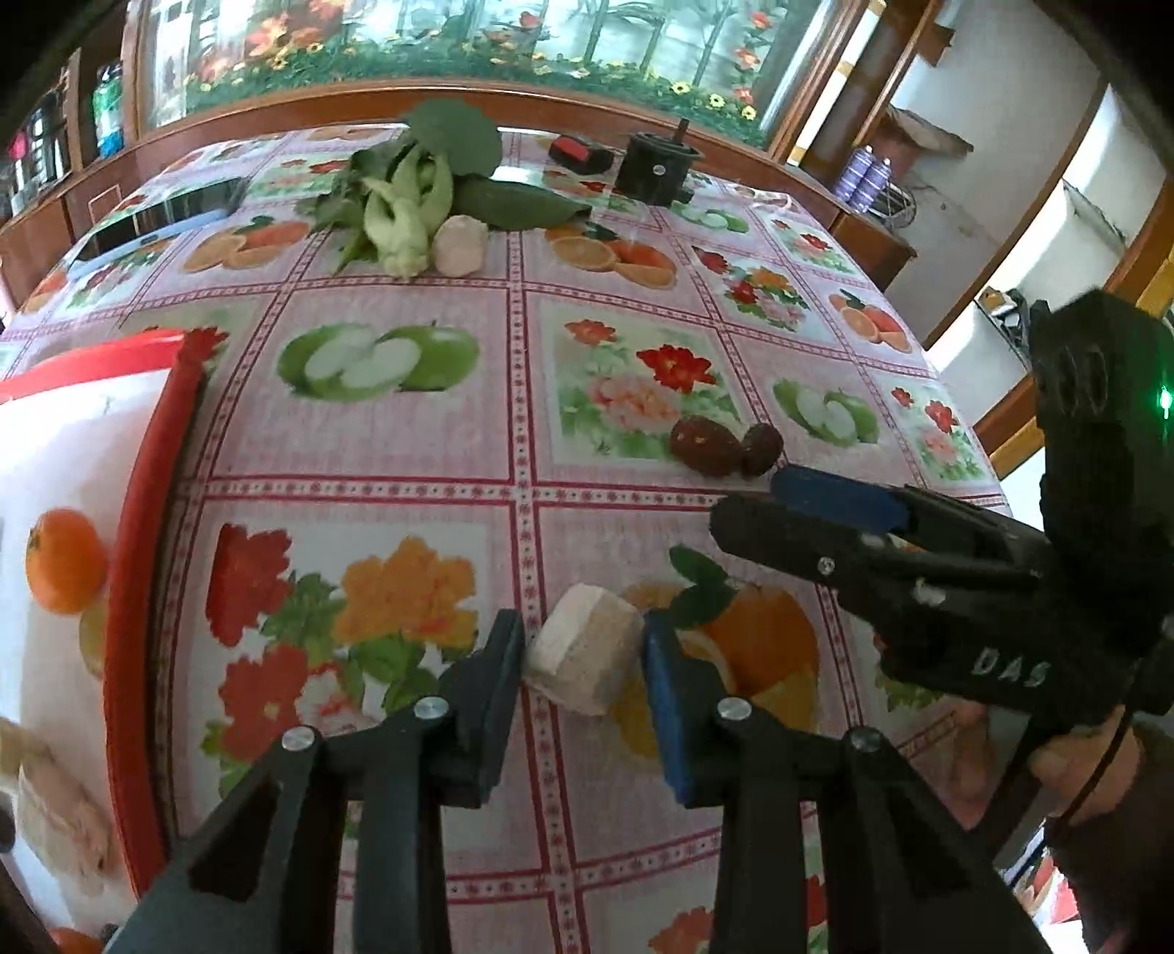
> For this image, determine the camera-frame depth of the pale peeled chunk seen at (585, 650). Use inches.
4.1 in from the camera.
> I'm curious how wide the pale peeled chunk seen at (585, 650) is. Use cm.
2.4 cm, roughly.
